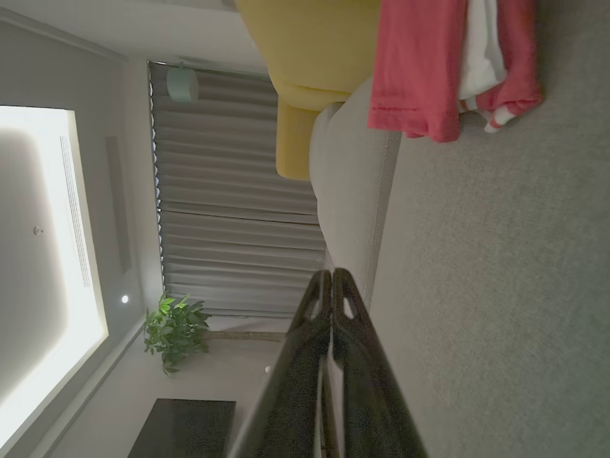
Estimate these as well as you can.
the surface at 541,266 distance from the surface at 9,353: 3.35 metres
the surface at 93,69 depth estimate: 2.93 metres
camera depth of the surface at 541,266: 0.13 metres
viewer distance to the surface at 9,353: 2.35 metres
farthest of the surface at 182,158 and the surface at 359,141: The surface at 182,158
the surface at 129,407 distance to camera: 2.72 metres
